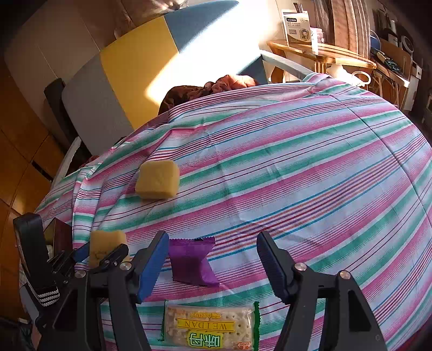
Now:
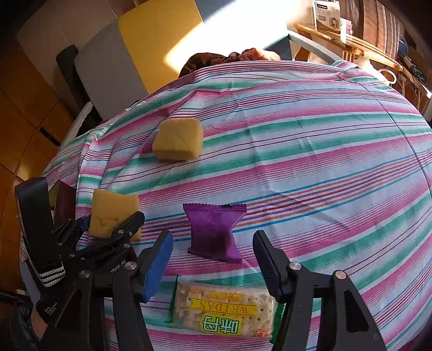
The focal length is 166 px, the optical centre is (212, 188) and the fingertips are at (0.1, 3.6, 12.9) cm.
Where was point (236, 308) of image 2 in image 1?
[217, 325]
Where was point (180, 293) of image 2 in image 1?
[168, 315]
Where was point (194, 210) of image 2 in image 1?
[172, 245]
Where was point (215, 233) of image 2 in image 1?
[190, 264]
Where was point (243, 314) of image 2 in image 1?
[223, 330]
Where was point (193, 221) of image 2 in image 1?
[172, 254]
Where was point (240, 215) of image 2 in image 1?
[212, 246]
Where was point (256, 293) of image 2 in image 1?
[233, 312]
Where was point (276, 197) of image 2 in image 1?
[246, 226]
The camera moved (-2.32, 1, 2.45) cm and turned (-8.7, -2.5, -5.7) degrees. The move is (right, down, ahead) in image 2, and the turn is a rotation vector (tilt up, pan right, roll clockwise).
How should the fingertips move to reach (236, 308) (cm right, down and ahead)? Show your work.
Same point in image 1: (217, 325)
Lens distortion: too large to triangulate
Depth: about 11.4 cm
Right of the camera: about 2.1 cm
Down from the camera: about 10.2 cm
Offset = (right, down, depth) - fingertips = (2.1, 10.2, 11.4) - (0.1, 3.6, 12.9) = (2.0, 6.6, -1.5) cm
Would closing now pinch that exact spot? no
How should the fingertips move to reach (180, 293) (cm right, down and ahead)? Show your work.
Same point in image 1: (168, 315)
Lens distortion: too large to triangulate
Depth: about 13.4 cm
Right of the camera: about -3.1 cm
Down from the camera: about 10.1 cm
Offset = (right, down, depth) - fingertips = (-3.1, 10.1, 13.4) - (0.1, 3.6, 12.9) = (-3.2, 6.5, 0.5) cm
Would closing now pinch that exact spot? no
